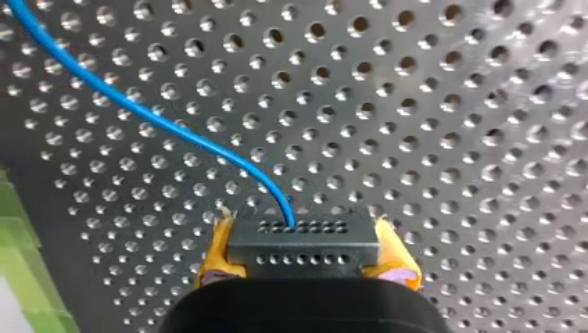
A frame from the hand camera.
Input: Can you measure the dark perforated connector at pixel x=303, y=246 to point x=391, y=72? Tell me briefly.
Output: Close to 120 millimetres.
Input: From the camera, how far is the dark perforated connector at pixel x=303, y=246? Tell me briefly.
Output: Close to 111 millimetres.
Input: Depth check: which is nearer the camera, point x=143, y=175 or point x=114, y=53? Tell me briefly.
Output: Point x=114, y=53, I think.
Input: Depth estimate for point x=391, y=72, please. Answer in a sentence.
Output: It's about 200 millimetres away.
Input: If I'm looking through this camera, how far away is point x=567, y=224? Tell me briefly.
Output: Looks like 226 millimetres.
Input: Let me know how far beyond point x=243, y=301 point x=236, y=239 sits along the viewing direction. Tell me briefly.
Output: Just about 32 millimetres.
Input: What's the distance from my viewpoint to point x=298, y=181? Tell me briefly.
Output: Approximately 240 millimetres.
